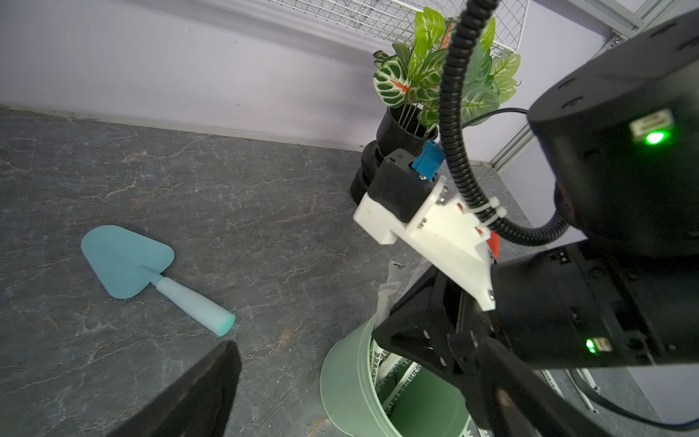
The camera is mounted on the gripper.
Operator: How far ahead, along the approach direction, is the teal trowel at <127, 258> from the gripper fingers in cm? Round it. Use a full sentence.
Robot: Moving straight along its axis, the tool tip reaches the level of the teal trowel at <127, 258> after 19 centimetres.
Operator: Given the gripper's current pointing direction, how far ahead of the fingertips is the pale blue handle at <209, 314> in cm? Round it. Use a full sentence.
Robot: Ignoring sideways offset, the pale blue handle at <209, 314> is ahead of the fingertips along the gripper's axis by 14 centimetres.
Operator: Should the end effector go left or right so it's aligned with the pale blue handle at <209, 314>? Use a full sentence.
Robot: In this image, the pale blue handle at <209, 314> sits on the gripper's left.
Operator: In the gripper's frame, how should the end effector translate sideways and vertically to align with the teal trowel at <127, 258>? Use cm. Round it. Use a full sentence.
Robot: The in-plane displacement from the gripper axis to the teal trowel at <127, 258> amounts to 28 centimetres left and 10 centimetres down.
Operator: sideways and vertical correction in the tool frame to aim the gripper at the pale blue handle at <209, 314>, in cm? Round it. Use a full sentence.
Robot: In the gripper's own frame, pointing the fingers straight at the pale blue handle at <209, 314> calls for a shift of 17 centimetres left and 14 centimetres down.
